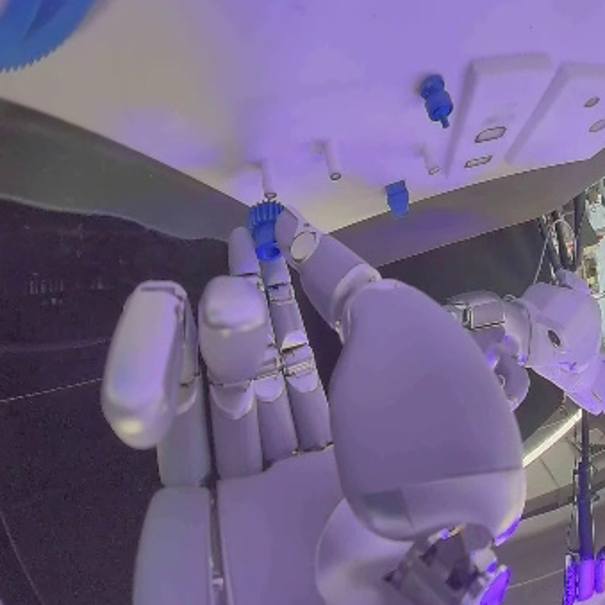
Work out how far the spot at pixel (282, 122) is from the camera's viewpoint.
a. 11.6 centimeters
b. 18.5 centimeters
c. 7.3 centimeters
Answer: a
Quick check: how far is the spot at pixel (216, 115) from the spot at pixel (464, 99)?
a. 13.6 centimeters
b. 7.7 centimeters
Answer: a
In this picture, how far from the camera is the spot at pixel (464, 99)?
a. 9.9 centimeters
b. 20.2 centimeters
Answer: a
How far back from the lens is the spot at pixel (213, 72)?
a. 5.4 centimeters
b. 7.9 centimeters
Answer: b
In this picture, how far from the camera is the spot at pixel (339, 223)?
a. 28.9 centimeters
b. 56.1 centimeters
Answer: a
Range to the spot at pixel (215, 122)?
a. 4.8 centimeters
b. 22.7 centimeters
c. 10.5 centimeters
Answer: c
